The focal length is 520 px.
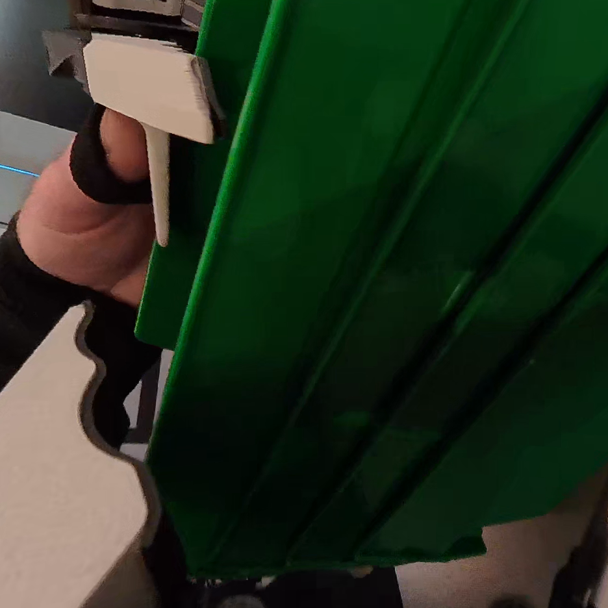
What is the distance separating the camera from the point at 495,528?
253 millimetres

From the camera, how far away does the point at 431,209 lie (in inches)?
3.81

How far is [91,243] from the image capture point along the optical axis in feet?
0.788

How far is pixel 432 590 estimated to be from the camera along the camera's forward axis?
0.950 feet

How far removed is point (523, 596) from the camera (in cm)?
22.6

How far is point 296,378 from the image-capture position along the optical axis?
0.119 metres

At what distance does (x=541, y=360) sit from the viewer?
0.410 ft

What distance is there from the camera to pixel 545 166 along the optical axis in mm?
94
